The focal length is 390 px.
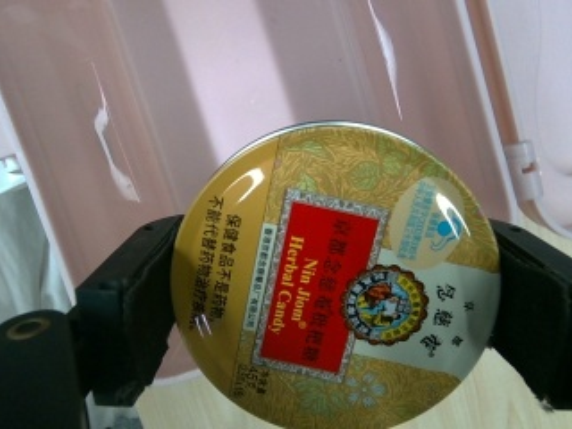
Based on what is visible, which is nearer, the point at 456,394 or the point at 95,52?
the point at 95,52

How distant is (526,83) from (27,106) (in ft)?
0.62

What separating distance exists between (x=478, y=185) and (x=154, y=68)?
20.4 centimetres

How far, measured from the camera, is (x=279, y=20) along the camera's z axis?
24.5 centimetres

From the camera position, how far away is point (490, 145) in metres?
0.13

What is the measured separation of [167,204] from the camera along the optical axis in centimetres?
25.9

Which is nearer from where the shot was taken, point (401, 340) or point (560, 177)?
point (401, 340)

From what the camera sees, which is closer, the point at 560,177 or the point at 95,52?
the point at 560,177

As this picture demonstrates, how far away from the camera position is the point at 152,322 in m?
0.07

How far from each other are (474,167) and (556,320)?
0.311 feet

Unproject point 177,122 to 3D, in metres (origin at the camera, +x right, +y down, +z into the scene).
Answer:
(-0.070, -0.060, 0.252)

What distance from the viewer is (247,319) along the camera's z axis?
7.4cm

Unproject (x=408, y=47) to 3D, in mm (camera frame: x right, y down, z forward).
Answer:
(78, -107, 246)

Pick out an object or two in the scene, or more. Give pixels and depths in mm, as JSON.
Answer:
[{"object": "box", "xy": [208, 88], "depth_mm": 250}, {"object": "round candy tin", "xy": [335, 277], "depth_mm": 71}]

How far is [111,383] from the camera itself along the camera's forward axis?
6.7cm

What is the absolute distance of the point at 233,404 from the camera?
0.904 feet

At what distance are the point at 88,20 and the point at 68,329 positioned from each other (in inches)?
9.76

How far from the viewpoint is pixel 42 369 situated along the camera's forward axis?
5.3cm
